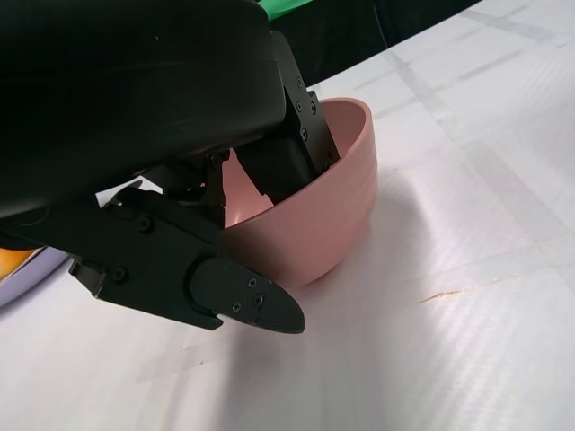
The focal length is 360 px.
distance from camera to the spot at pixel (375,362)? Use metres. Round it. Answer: It's 0.12 m away.
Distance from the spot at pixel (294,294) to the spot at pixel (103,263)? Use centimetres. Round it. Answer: Around 10 cm, point to point.
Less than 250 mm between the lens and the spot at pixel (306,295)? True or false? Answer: True.
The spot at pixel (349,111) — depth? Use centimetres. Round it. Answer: 18 cm, roughly.
